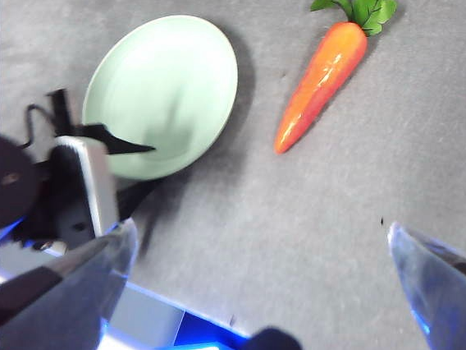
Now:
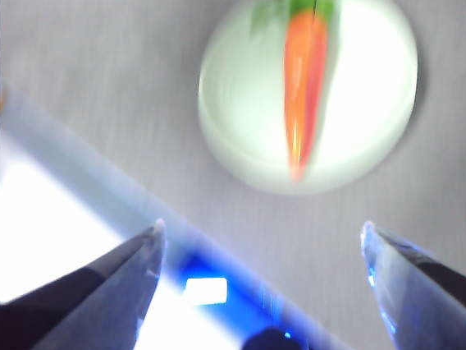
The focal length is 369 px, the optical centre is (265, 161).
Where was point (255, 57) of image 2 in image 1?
[131, 111]
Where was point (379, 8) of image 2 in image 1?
[212, 46]
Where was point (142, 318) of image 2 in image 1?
on the gripper
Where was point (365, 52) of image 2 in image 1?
[209, 80]
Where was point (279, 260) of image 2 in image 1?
[181, 268]
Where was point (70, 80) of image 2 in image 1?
out of view
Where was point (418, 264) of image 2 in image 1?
on the gripper
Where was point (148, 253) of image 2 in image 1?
on the gripper
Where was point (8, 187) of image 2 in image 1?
out of view
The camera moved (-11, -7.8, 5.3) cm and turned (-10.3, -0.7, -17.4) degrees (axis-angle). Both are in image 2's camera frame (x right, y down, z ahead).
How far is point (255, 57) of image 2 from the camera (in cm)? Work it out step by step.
Match in image 1: (131, 111)
Lens distortion: small
Corrected for the turn = (131, 111) rotated by (10.3, 0.7, 17.4) degrees = (162, 3)
Shift in x = 162 - 255 = -93 px
Pixels from centre = 162 - 265 = -103 px
Depth = (focal length * move right - pixels from centre * move ahead) / shift = (369 * (-11) - (-103) * 5.3) / (-93) = (-4059 - (-545.9)) / (-93) = -3513.1 / (-93) = 37.8 cm
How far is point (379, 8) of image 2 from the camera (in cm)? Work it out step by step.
Match in image 1: (212, 46)
Lens distortion: small
Corrected for the turn = (212, 46) rotated by (10.3, 0.7, 17.4) degrees = (263, -42)
Shift in x = 263 - 379 = -116 px
Pixels from centre = 263 - 265 = -2 px
Depth = (focal length * move right - pixels from centre * move ahead) / shift = (369 * (-11) - (-2) * 5.3) / (-116) = (-4059 - (-10.6)) / (-116) = -4048.4 / (-116) = 34.9 cm
